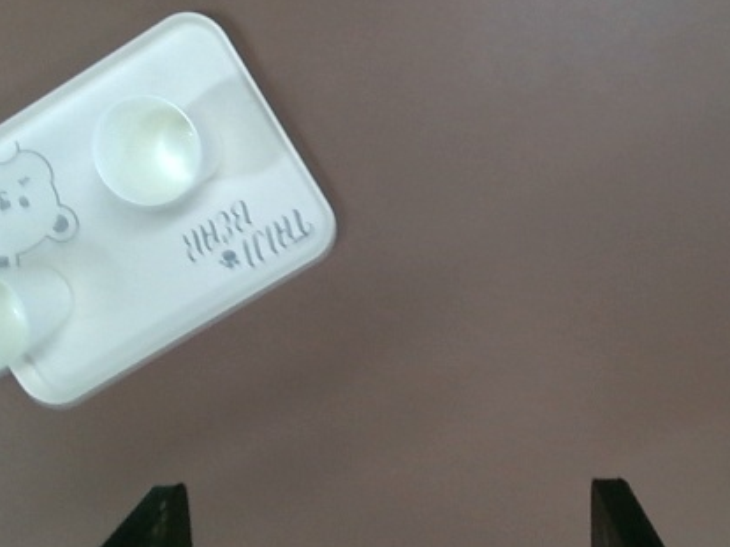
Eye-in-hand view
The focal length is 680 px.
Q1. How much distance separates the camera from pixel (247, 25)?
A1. 542mm.

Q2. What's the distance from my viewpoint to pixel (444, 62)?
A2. 530mm.

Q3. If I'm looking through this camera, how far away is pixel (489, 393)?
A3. 577mm.

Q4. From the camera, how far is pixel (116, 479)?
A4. 631mm.

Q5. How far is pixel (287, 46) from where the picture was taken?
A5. 542mm.

